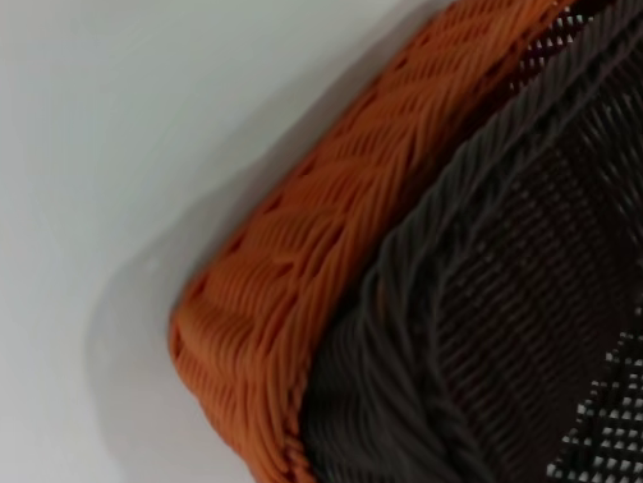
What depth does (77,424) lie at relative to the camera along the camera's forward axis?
0.278m

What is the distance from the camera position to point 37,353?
0.857ft

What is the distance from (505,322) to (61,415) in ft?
0.810

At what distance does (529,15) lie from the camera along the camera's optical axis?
29.4cm

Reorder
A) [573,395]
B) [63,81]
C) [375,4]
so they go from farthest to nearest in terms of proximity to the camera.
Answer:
[573,395] > [375,4] > [63,81]

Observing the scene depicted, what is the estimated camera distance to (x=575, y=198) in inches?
17.77

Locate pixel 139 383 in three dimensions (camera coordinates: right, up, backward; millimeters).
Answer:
(-67, -53, -294)

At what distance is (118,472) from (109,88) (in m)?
0.140

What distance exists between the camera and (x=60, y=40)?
0.796ft

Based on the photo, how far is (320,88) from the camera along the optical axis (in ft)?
1.084

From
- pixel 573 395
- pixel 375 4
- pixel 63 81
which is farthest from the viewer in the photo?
pixel 573 395

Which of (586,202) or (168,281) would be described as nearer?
(168,281)

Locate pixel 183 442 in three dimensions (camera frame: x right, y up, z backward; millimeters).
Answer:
(-55, -81, -316)

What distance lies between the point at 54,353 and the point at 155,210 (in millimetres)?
59

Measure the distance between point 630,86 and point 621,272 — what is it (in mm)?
125

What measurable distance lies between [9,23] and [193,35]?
0.216 feet

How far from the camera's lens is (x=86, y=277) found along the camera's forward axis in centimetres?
26.9

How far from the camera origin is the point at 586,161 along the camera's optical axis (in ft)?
1.455

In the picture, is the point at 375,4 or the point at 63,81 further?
the point at 375,4

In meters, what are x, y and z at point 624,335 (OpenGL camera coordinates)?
(0.196, -0.061, -0.494)

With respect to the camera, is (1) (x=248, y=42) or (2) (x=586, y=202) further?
(2) (x=586, y=202)

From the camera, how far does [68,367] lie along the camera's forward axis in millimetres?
271
